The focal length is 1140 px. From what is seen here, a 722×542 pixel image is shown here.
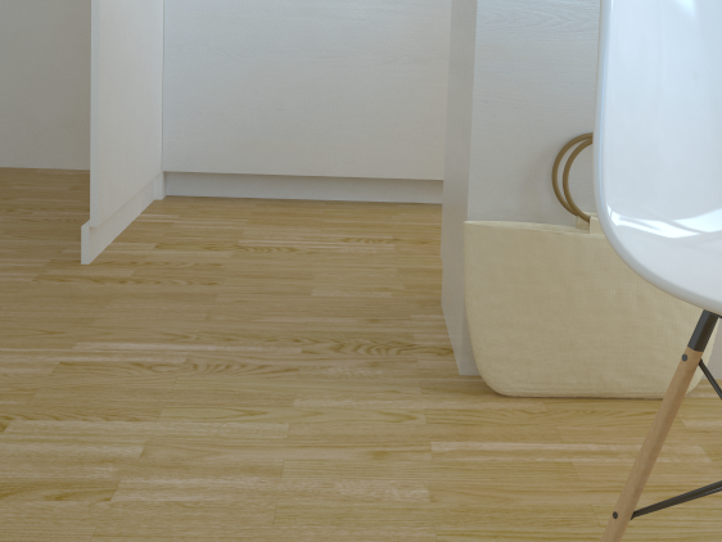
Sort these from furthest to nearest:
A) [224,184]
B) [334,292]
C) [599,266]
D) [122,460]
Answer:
[224,184] → [334,292] → [599,266] → [122,460]

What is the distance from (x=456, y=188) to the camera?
7.89 feet

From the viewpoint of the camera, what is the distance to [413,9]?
3831 mm

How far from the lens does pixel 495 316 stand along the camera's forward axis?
2.08 meters

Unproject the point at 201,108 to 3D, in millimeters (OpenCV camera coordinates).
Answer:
(-546, -556, 3911)

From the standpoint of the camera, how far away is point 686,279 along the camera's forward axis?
106 cm

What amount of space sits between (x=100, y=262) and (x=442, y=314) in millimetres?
967

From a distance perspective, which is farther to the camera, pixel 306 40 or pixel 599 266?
pixel 306 40

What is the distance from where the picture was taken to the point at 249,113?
12.8ft

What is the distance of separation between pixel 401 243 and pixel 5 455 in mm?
1738

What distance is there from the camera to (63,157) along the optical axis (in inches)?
180

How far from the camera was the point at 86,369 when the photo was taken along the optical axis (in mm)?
2239

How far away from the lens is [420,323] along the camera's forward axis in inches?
102

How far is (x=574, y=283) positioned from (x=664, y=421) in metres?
0.92

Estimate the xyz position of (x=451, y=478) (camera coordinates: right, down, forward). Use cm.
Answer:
(14, 31, 178)

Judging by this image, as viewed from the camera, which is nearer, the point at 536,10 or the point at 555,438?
the point at 555,438

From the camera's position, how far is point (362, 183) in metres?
4.07

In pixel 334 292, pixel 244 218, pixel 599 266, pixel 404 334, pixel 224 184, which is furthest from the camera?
pixel 224 184

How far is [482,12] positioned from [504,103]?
177mm

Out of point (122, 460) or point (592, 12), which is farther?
point (592, 12)

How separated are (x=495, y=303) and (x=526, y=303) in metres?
0.06

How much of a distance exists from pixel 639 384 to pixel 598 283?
8.5 inches

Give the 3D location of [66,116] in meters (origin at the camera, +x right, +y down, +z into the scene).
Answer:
(-1.15, -0.61, 4.52)
